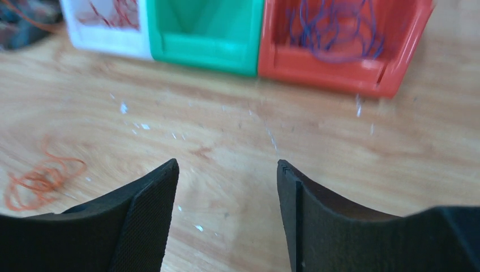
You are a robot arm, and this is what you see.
measured fingertip distance to the white bin at (102,39): 24 cm.
measured fingertip distance to the plaid cloth at (20,33): 41 cm.
